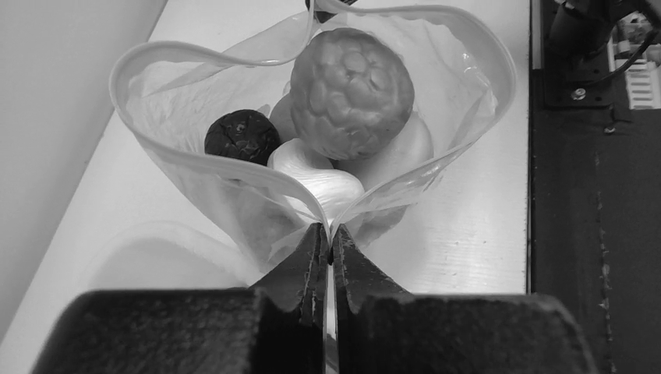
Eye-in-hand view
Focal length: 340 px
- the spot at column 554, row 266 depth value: 346 mm
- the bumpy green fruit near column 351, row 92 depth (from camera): 168 mm
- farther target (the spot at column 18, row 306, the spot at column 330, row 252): The spot at column 18, row 306
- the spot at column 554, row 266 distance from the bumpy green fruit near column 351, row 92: 309 mm
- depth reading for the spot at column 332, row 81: 169 mm
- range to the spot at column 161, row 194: 535 mm
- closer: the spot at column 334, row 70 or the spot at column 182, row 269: The spot at column 334, row 70
